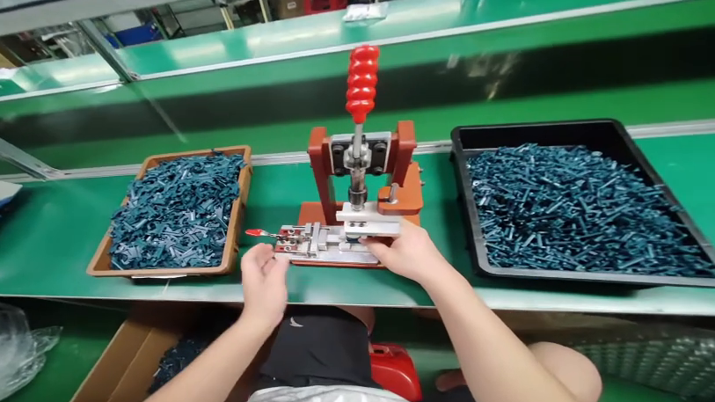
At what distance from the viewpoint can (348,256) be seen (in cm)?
42.6

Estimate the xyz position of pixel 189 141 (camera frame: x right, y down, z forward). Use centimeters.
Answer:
(-84.2, -39.4, 132.1)

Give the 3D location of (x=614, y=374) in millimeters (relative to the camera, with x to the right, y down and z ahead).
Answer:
(792, 727, 926)

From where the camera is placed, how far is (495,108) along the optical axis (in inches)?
63.84

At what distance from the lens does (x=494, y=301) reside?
408 mm

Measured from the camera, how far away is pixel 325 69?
1.55 meters

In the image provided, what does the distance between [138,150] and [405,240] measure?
1752 mm

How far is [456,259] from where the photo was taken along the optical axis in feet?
1.48

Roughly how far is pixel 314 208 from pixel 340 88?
1.46 metres

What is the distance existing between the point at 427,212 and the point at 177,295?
47.9 cm

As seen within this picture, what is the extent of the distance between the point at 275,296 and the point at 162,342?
859 millimetres

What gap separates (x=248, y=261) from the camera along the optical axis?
36.1cm

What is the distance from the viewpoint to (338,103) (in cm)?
175.5

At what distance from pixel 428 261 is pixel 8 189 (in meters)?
0.95

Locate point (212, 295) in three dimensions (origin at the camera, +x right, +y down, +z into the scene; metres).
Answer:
(-0.239, 0.207, 0.394)

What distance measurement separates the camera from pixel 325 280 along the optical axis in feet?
1.52

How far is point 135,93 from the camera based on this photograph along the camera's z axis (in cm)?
104.9

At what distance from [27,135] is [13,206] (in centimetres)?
171.6
